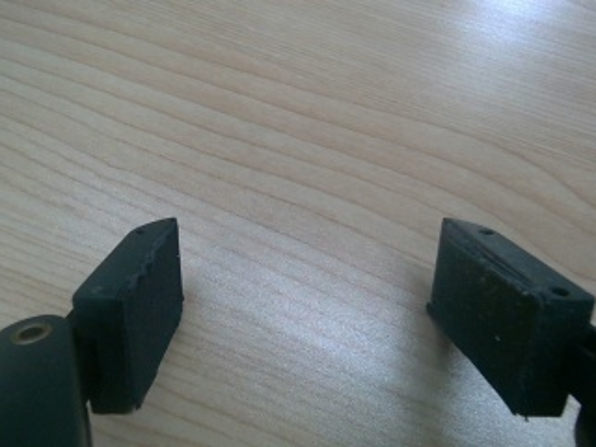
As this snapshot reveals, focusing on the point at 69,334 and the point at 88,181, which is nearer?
the point at 69,334

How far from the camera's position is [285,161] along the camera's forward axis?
0.13 m

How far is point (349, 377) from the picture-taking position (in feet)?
0.32

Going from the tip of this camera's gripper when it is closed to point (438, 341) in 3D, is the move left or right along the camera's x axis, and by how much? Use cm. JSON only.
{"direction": "right", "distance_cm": 3.3}

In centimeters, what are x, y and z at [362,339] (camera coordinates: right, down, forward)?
(1.6, 2.9, 10.3)

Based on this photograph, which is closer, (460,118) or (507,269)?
(507,269)

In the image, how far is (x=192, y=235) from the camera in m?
0.12

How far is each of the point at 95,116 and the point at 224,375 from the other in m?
0.10

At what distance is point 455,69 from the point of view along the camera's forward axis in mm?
153

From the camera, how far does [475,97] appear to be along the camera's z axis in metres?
0.15

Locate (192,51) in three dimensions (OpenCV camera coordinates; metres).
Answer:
(-0.041, -0.066, 0.153)

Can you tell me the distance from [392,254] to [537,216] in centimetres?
4.6

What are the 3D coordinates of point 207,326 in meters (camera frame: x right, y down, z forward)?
(-0.023, 0.026, 0.102)

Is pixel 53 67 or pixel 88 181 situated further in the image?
pixel 53 67

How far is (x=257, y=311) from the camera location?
105mm

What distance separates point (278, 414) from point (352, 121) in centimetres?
9.3

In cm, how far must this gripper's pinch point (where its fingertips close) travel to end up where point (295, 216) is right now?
1.1

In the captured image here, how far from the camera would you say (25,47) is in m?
0.15

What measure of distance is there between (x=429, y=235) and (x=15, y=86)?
0.496 ft

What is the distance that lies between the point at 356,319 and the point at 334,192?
0.128 ft

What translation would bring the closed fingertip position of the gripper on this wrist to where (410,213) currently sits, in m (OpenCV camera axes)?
(0.031, -0.009, 0.009)

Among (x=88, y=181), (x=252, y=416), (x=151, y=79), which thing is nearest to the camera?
(x=252, y=416)

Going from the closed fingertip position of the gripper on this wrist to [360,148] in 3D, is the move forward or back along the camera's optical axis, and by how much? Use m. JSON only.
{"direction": "forward", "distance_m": 0.020}

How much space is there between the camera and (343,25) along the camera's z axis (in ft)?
0.54

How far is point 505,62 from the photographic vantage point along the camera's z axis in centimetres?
15.6

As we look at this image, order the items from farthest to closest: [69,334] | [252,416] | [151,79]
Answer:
1. [151,79]
2. [252,416]
3. [69,334]

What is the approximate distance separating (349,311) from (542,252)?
2.30 inches
